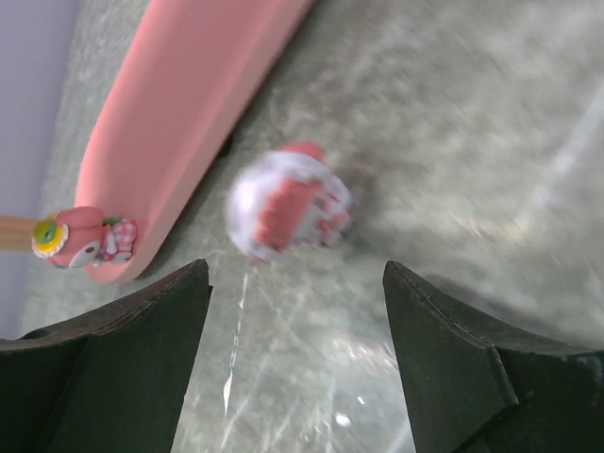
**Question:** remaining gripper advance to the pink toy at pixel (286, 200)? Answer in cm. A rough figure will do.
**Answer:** 2

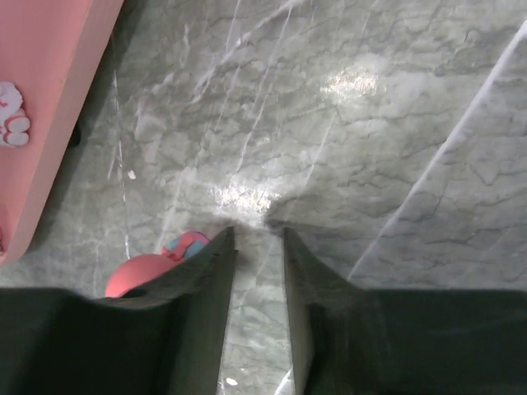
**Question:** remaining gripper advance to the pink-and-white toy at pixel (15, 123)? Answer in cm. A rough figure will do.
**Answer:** 6

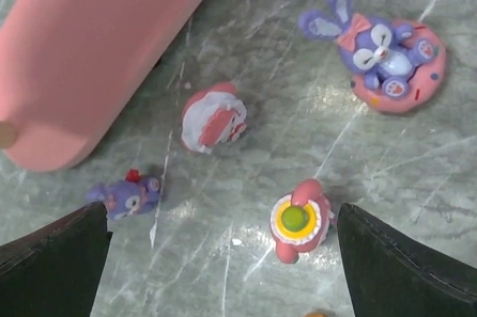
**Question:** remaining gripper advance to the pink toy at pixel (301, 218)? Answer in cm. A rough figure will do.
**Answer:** 6

